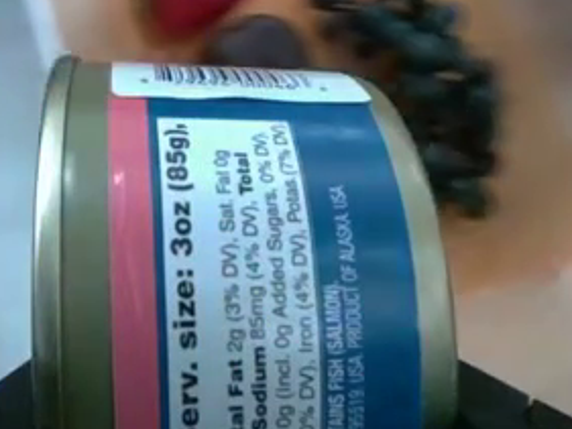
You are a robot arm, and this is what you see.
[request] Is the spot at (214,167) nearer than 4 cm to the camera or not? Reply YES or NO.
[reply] NO
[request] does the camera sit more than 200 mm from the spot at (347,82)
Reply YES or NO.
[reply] NO
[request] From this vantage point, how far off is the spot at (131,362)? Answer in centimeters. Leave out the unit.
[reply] 6.3
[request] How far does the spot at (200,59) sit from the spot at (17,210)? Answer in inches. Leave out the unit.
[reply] 4.6
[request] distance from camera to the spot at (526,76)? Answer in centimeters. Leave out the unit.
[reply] 41.9
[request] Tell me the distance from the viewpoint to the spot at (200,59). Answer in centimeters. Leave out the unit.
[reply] 33.0
